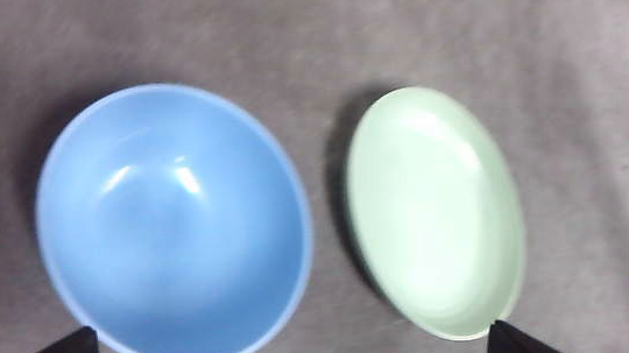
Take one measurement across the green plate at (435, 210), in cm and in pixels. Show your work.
Physical size: about 19.9 cm
Edge pixels: (404, 89), (467, 340)
Size in pixels = sqrt((467 - 404)^2 + (340 - 89)^2) = 259 px
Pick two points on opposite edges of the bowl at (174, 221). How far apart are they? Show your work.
Physical size: about 13.8 cm
Edge pixels: (37, 227), (310, 227)
Size in pixels = 310 - 37 = 273 px
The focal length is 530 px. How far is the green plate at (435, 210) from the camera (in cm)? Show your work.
Distance from the camera = focal length * physical size / size in pixels = 530 * 19.9 / 259 = 40.7 cm
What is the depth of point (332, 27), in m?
0.423
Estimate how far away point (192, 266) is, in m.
0.299
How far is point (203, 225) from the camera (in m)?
0.309
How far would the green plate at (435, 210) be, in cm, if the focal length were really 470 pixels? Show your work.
Distance from the camera = focal length * physical size / size in pixels = 470 * 19.9 / 259 = 36.1 cm
